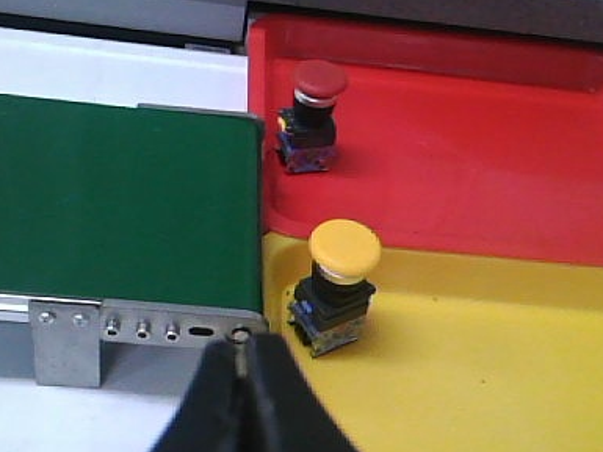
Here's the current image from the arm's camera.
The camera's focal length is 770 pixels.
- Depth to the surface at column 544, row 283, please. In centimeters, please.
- approx. 48.6 cm
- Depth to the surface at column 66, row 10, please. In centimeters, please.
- approx. 61.2 cm
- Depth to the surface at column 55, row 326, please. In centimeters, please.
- approx. 36.4 cm
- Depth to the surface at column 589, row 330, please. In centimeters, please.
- approx. 48.8 cm
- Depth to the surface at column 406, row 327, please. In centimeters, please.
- approx. 46.6 cm
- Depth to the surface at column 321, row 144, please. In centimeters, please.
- approx. 52.9 cm
